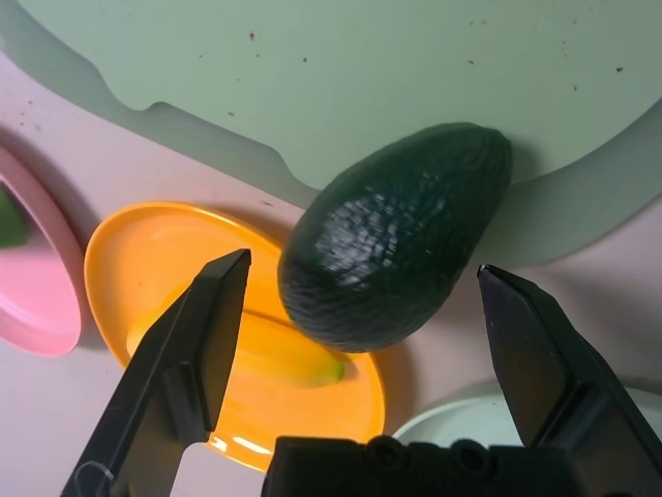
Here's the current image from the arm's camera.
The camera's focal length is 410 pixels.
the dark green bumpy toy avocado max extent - 0.09 m
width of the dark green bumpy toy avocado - 0.05 m
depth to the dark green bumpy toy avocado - 0.12 m
